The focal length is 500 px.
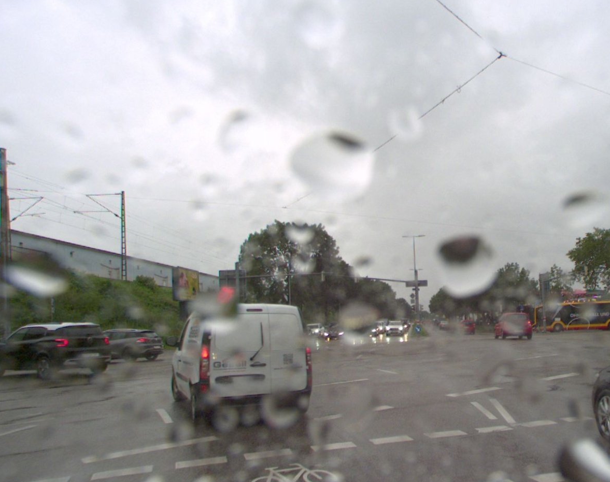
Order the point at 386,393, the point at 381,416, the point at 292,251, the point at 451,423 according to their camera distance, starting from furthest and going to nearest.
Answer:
the point at 292,251 → the point at 386,393 → the point at 381,416 → the point at 451,423

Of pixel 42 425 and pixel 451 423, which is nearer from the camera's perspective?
pixel 451 423

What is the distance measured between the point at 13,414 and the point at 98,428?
9.96ft

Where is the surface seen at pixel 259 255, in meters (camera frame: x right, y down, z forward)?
(-4.58, 1.87, 59.64)

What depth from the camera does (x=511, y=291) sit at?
6885 cm

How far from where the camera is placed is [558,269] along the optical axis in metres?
60.2

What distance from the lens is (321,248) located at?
56.6m

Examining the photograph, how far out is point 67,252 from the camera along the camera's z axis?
86577 millimetres

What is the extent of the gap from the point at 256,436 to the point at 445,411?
2.93 metres

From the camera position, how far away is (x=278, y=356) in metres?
7.29

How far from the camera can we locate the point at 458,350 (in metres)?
18.2

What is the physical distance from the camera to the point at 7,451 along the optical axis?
6.71 m

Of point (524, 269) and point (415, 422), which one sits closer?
point (415, 422)

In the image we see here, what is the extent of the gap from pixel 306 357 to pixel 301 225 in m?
50.1

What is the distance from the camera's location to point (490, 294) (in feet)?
212

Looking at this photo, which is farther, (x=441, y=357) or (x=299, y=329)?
(x=441, y=357)

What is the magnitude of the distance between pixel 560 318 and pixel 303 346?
5142 cm

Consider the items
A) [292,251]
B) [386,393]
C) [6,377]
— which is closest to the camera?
[386,393]

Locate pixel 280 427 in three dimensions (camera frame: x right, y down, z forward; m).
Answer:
(-0.32, 2.60, 7.03)

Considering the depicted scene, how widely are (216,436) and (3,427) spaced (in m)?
3.99

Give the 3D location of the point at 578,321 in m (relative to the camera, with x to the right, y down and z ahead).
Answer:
(29.72, 8.30, 49.57)

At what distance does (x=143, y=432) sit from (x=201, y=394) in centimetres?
92

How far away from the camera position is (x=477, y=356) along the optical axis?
52.2 ft
